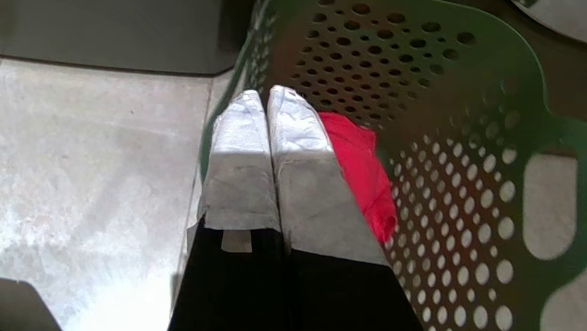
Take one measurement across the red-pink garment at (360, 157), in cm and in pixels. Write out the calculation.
Real size ≈ 18.7 cm
Opposite edges: (343, 115), (392, 235)
Apparent size = √((392 − 343)² + (235 − 115)²) = 130 px
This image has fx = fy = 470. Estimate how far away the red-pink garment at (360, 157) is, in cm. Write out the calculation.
Distance = focal length × real size ÷ apparent size = 470 × 18.7 ÷ 130 = 67.6 cm
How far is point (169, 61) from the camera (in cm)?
72.7
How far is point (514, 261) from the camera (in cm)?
43.2
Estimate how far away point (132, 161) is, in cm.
71.7
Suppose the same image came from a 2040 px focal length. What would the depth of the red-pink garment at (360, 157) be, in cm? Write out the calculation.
Distance = focal length × real size ÷ apparent size = 2040 × 18.7 ÷ 130 = 293.4 cm
